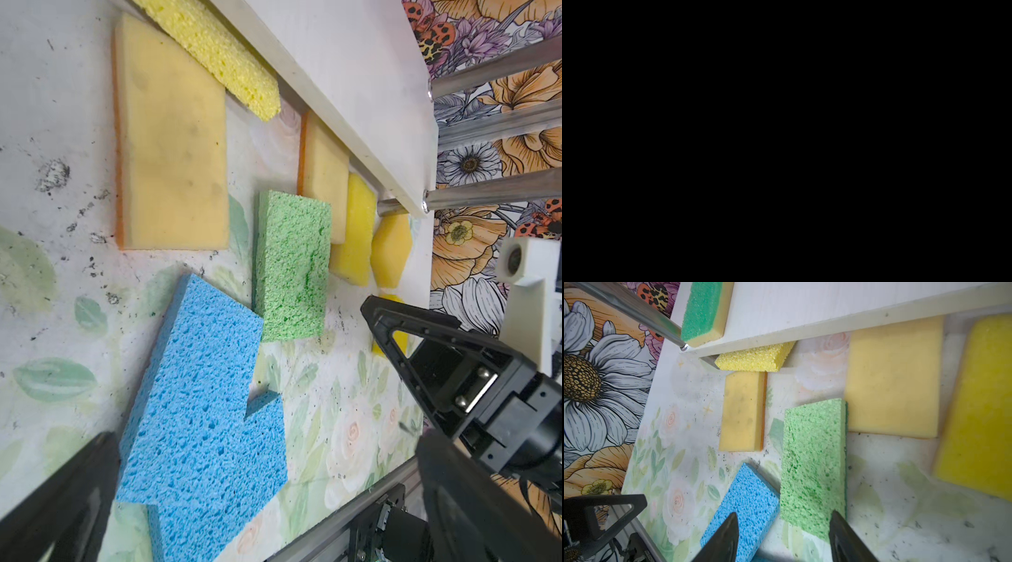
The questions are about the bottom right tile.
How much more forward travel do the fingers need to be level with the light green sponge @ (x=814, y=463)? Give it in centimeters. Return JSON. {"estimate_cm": 5.9}
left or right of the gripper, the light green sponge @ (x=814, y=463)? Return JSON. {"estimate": "right"}
